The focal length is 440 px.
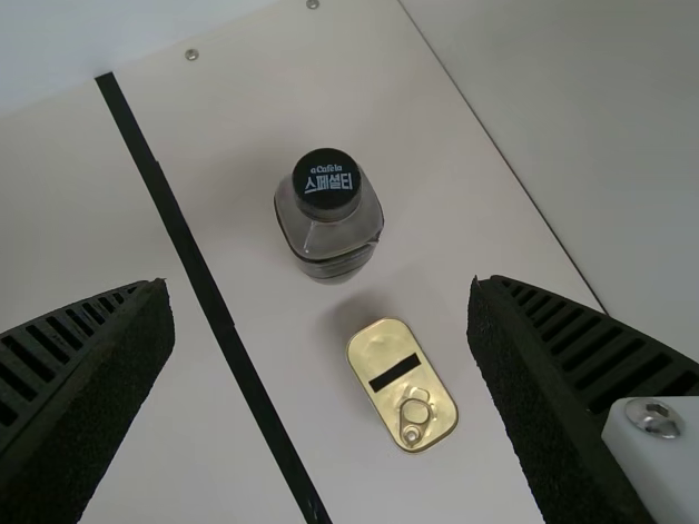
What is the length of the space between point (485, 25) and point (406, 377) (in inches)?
11.79

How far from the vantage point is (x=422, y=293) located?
39.9 centimetres

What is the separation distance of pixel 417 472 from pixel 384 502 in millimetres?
36

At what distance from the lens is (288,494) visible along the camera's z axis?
1.169ft

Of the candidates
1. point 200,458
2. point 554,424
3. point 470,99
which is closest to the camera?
point 554,424

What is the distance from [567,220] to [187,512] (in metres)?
0.407

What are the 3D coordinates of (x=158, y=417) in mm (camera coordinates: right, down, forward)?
(-161, 132, 368)

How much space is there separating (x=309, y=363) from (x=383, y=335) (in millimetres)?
79

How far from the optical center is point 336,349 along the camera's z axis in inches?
15.15

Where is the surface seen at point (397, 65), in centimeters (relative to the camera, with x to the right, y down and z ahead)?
(5.1, -20.5, 45.4)

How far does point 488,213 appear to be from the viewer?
41.8cm

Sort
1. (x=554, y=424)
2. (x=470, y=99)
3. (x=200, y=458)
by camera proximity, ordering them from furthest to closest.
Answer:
(x=470, y=99)
(x=200, y=458)
(x=554, y=424)

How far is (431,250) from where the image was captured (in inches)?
16.07

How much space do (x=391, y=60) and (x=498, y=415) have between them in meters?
0.362

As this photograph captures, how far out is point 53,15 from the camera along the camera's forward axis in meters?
0.367

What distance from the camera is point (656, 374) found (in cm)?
7.3

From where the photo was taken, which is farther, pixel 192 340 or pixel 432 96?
pixel 432 96

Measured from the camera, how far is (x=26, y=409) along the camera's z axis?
0.223 feet

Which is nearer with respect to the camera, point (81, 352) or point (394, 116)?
point (81, 352)

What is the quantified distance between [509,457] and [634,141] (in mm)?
265

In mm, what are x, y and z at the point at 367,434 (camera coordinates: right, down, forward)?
(16, 146, 369)

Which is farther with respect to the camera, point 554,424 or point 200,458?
point 200,458

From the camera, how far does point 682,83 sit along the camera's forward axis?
0.796 feet
